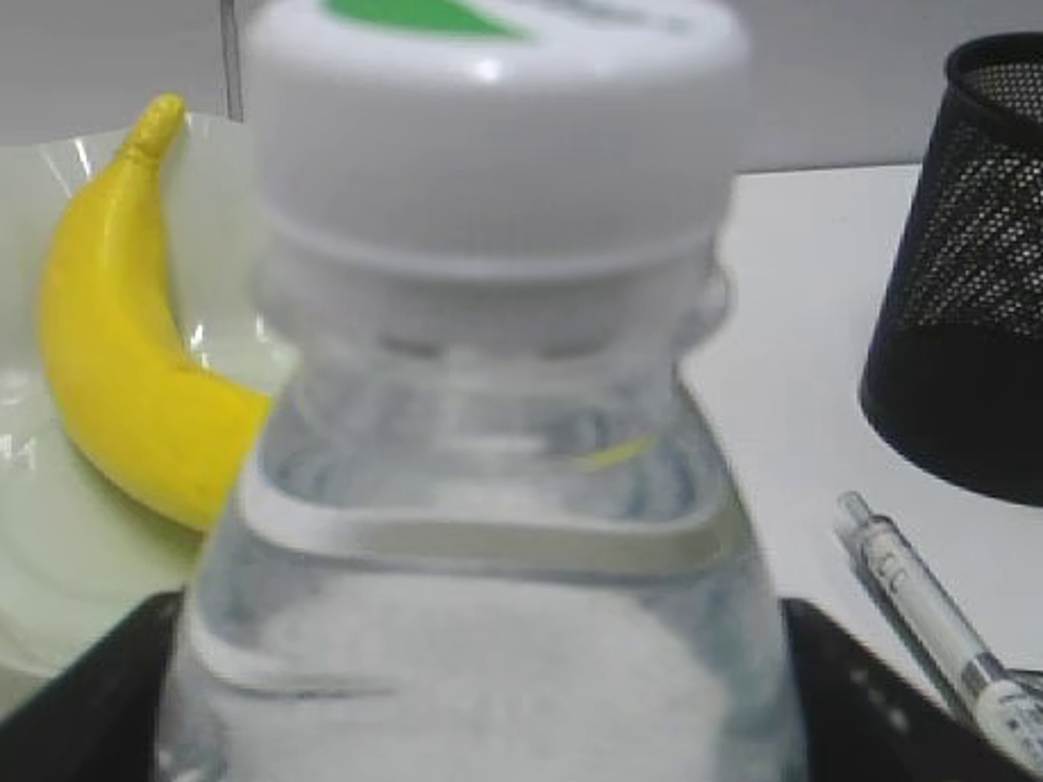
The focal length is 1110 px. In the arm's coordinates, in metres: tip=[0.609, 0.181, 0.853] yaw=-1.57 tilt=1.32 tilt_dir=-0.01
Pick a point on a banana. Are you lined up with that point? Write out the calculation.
Banana: at (164, 426)
Going straight down, the gripper lands: below the picture
Offset right in the picture ≈ -0.064 m
Offset up in the picture ≈ 0.121 m
Picture right, in the arm's axes = (cos(yaw), sin(yaw)) = (cos(-1.57), sin(-1.57)) = (0.001, -1.000)
Picture up, in the arm's axes = (-sin(yaw), cos(yaw)) = (1.000, 0.001)
Move = offset right × picture right + offset up × picture up = -0.064 × (0.001, -1.000) + 0.121 × (1.000, 0.001) = (0.121, 0.064) m
Target = tip + move = (0.609, 0.181) + (0.121, 0.064) = (0.730, 0.245) m
Length of the move = √(0.121² + 0.064²) = 0.137 m
Lined up (within 0.02 m)? 0.137 ≥ 0.02, so no
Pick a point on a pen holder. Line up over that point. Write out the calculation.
Pen holder: at (1023, 353)
Going straight down, the gripper lands: below the picture
Offset right in the picture ≈ 0.141 m
Offset up in the picture ≈ 0.155 m
Picture right, in the arm's axes = (cos(yaw), sin(yaw)) = (cos(-1.57), sin(-1.57)) = (0.001, -1.000)
Picture up, in the arm's axes = (-sin(yaw), cos(yaw)) = (1.000, 0.001)
Move = offset right × picture right + offset up × picture up = 0.141 × (0.001, -1.000) + 0.155 × (1.000, 0.001) = (0.155, -0.141) m
Target = tip + move = (0.609, 0.181) + (0.155, -0.141) = (0.764, 0.040) m
Length of the move = √(0.155² + (-0.141)²) = 0.210 m
Lined up before the move (within 0.02 m)? 0.210 ≥ 0.02, so no
